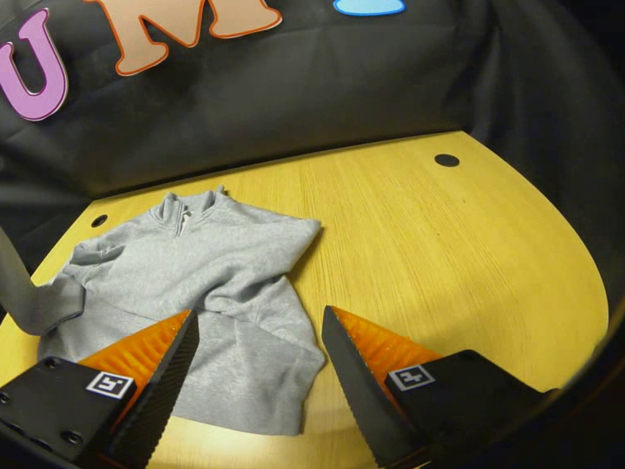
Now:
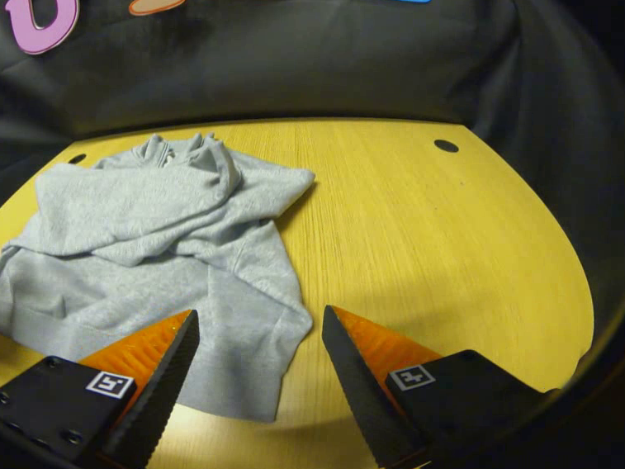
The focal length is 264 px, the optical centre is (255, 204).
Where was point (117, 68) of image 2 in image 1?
[120, 129]
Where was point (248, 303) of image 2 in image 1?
[270, 347]
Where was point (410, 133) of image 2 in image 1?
[410, 153]
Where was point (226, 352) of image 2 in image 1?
[256, 387]
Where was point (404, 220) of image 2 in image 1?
[408, 253]
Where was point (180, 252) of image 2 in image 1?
[208, 309]
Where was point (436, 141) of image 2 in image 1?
[436, 157]
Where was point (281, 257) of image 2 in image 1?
[296, 306]
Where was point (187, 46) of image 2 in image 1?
[181, 101]
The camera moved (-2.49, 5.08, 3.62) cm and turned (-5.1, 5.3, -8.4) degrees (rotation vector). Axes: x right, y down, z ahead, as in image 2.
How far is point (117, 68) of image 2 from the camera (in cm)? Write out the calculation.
In image 1: (120, 129)
Lens distortion: too large to triangulate
Estimated depth ≈ 48.8 cm
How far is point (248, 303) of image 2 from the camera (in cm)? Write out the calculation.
In image 1: (270, 347)
Lens distortion: too large to triangulate
Estimated depth ≈ 23.2 cm
